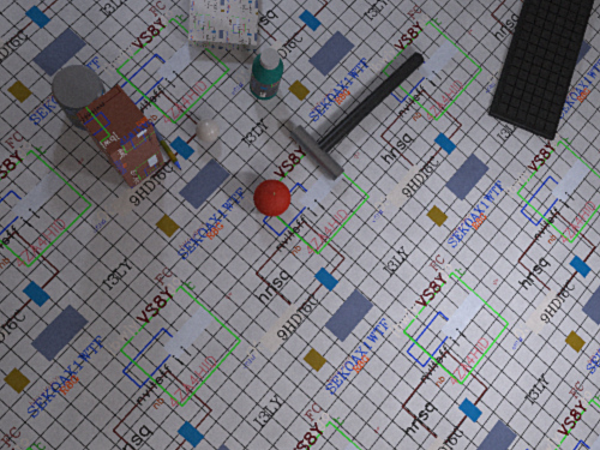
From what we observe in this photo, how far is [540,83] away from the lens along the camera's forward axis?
3.776ft

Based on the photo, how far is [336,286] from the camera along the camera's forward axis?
1061 millimetres

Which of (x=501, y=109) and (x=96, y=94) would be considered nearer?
(x=96, y=94)

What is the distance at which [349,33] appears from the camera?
1.13 metres

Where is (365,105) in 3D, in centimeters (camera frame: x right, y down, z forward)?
(11.4, -21.0, 108.9)

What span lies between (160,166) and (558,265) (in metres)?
0.72

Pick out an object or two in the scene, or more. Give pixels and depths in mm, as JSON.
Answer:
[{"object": "keyboard", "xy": [550, 33], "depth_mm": 1170}, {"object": "box", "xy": [123, 136], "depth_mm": 831}, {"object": "ball", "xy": [207, 130], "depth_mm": 1031}, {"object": "can", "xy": [76, 90], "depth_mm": 940}]

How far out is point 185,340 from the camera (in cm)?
101.5

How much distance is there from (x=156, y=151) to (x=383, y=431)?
583mm

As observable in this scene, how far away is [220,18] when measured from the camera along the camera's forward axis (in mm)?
1075

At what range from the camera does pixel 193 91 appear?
3.536 feet

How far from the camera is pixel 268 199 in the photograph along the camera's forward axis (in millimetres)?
1010

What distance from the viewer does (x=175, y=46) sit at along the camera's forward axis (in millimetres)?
1085

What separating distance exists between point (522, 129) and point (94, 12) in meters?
0.79

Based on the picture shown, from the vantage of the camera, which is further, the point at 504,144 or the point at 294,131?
the point at 504,144

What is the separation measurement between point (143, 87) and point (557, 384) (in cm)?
88.1

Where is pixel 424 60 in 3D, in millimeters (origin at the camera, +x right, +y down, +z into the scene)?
(224, -297, 1124)
